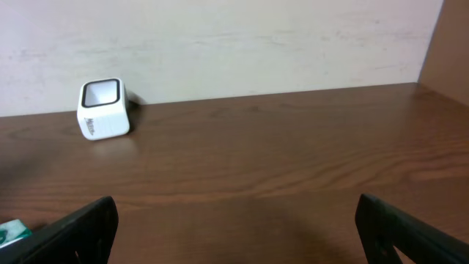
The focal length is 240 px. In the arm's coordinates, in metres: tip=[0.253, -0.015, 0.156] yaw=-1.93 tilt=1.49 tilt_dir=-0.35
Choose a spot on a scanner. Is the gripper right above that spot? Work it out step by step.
Scanner: at (105, 109)
Going straight down, the gripper lands: below the picture
Gap right in the picture ≈ -0.250 m
Gap up in the picture ≈ 0.340 m
Picture right, in the arm's axes = (cos(yaw), sin(yaw)) = (cos(-1.93), sin(-1.93)) = (-0.352, -0.936)
Picture up, in the arm's axes = (-sin(yaw), cos(yaw)) = (0.936, -0.352)
Move = gap right · picture right + gap up · picture up = -0.250 · (-0.352, -0.936) + 0.340 · (0.936, -0.352) = (0.406, 0.114) m
Goal = tip + move = (0.253, -0.015) + (0.406, 0.114) = (0.659, 0.099) m
Length of the move = √(0.406² + 0.114²) = 0.422 m
Lined up (within 0.02 m)? 0.422 ≥ 0.02, so no
